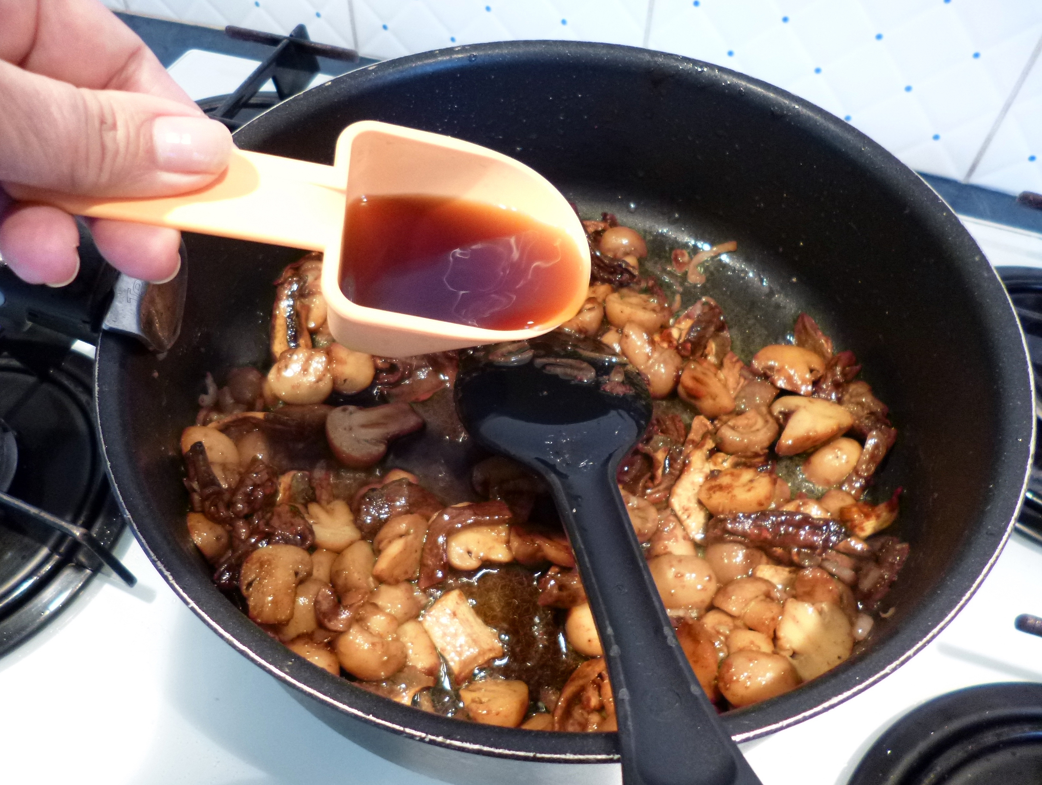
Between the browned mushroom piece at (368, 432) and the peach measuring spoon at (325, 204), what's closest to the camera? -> peach measuring spoon
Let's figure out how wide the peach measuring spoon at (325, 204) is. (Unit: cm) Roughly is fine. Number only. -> 5
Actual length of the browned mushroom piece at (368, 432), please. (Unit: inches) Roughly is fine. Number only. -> 1
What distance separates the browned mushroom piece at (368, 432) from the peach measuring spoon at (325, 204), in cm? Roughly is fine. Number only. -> 8
